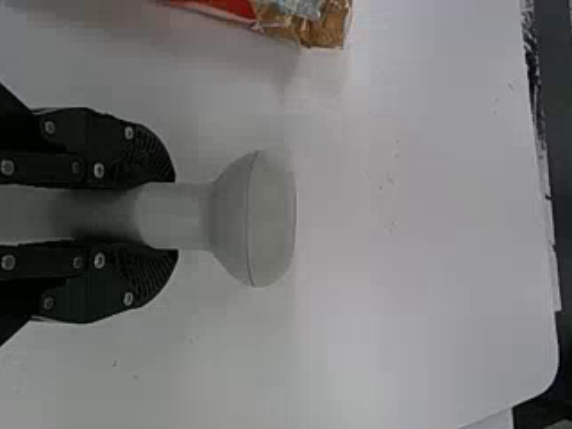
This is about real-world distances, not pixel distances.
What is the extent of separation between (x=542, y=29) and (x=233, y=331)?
7.347ft

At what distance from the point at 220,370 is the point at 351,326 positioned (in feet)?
0.333

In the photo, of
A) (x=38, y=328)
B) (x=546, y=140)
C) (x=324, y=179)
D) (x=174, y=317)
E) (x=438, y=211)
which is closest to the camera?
(x=38, y=328)

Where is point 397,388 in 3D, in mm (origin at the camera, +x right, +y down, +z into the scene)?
(88, 138, 304)

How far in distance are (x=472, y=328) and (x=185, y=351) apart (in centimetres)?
25.7

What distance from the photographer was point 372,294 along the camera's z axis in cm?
30.1

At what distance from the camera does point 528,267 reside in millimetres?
391

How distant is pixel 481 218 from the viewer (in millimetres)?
365

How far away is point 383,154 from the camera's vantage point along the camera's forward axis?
31.8 cm

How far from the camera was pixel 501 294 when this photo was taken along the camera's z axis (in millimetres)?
368

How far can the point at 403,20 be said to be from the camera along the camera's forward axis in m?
0.343

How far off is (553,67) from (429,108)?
6.497ft

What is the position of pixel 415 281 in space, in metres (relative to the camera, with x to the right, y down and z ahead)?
(0.108, 0.056, 0.321)

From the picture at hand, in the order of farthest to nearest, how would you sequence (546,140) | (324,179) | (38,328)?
(546,140) > (324,179) > (38,328)

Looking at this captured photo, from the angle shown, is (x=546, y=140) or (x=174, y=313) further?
(x=546, y=140)

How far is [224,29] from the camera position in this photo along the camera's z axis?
0.265 m

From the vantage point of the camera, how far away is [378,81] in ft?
1.059

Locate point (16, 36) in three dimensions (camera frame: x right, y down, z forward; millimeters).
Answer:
(-144, -96, 210)

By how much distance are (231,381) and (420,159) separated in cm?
23.5

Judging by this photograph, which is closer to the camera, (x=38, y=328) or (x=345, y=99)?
(x=38, y=328)

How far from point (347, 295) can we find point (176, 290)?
0.413 feet

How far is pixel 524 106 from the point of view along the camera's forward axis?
1.360 feet

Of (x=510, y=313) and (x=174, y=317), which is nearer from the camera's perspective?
(x=174, y=317)
